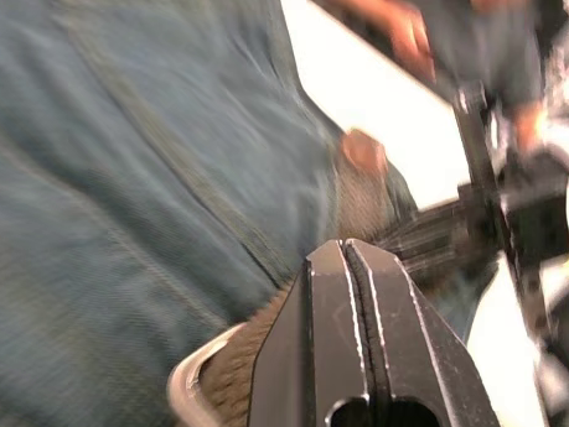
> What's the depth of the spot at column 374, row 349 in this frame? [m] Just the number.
0.064
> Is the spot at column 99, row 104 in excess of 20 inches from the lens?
nope
